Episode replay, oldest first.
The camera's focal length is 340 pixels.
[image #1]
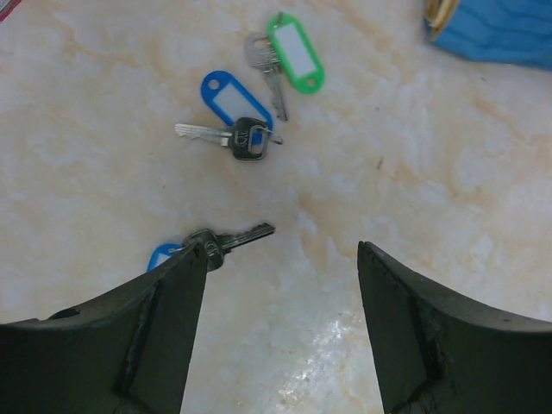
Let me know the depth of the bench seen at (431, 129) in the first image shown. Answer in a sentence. The camera is separated from the bench seen at (431, 129) in the first image shown by 214 mm.
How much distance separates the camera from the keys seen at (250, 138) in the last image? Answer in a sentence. The distance from the camera to the keys seen at (250, 138) in the last image is 192 mm.
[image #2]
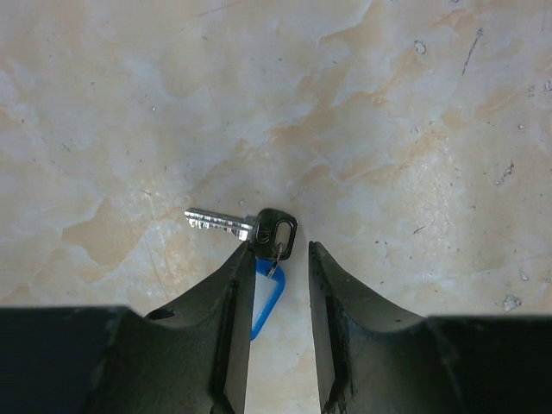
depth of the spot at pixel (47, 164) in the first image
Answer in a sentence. The spot at pixel (47, 164) in the first image is at a depth of 181 mm.
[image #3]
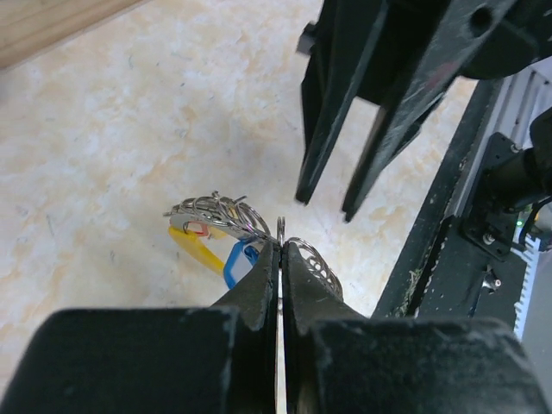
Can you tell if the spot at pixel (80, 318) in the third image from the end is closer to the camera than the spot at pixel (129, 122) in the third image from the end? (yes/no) Yes
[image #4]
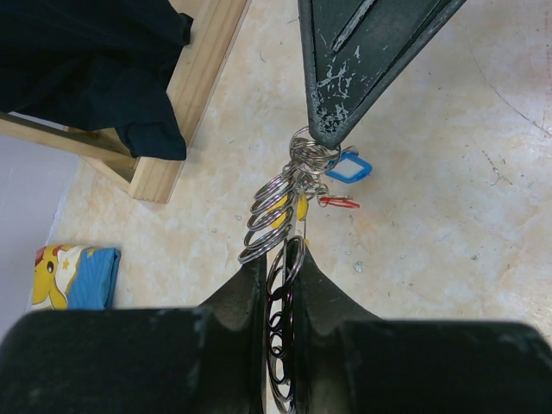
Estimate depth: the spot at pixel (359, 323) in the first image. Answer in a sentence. The camera is separated from the spot at pixel (359, 323) in the first image by 207 mm.
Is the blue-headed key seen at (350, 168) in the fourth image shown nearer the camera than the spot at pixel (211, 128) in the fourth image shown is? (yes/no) Yes
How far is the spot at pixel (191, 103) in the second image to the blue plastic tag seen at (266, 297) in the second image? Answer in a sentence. The spot at pixel (191, 103) in the second image and the blue plastic tag seen at (266, 297) in the second image are 98 mm apart.
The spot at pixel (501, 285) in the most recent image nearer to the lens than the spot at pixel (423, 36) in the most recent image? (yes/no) No
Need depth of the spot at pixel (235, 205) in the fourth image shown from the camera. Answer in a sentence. The spot at pixel (235, 205) in the fourth image shown has a depth from the camera of 377 mm.
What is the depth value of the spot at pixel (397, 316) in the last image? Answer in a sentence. The camera is separated from the spot at pixel (397, 316) in the last image by 34 mm.
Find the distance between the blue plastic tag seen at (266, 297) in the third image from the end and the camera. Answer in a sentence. The distance between the lens and the blue plastic tag seen at (266, 297) in the third image from the end is 166 mm.
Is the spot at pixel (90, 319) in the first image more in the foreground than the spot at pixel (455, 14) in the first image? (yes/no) Yes
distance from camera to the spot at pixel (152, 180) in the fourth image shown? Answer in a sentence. From the lens, the spot at pixel (152, 180) in the fourth image shown is about 408 mm away.
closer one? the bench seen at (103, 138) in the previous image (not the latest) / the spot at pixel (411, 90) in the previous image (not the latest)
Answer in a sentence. When the bench seen at (103, 138) in the previous image (not the latest) and the spot at pixel (411, 90) in the previous image (not the latest) are compared by distance to the camera, the closer is the spot at pixel (411, 90) in the previous image (not the latest).
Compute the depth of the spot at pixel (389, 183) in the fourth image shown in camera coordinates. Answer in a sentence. The depth at the spot at pixel (389, 183) in the fourth image shown is 288 mm.
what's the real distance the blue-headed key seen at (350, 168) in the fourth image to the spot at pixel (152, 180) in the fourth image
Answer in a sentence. The direct distance between the blue-headed key seen at (350, 168) in the fourth image and the spot at pixel (152, 180) in the fourth image works out to 271 mm.
